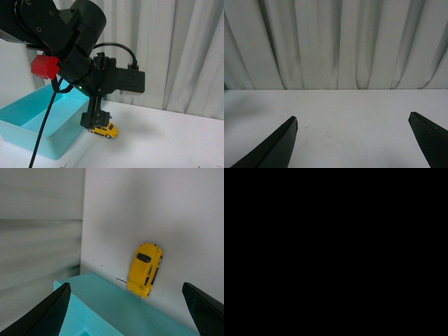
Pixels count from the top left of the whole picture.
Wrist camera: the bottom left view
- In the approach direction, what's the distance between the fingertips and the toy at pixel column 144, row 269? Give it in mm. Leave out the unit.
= 115
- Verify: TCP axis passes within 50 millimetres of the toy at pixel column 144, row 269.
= No.
